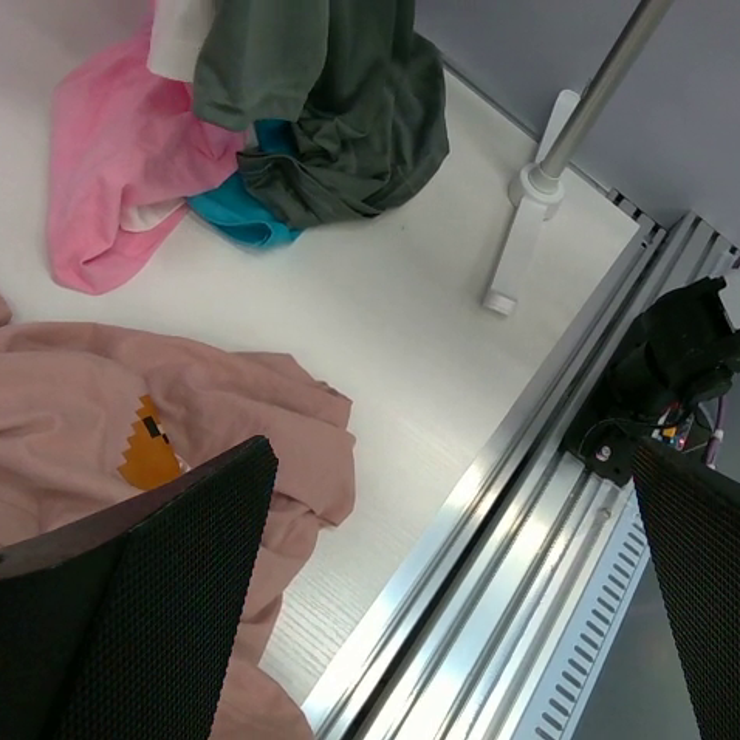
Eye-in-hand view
Which side of the mauve cloth seen at (54, 390) do I nudge, right or left, so it ends up closer to the middle of the image?

left

Which side of the frame should the arm head for if it wants to avoid the mauve cloth seen at (54, 390): left or right?

right

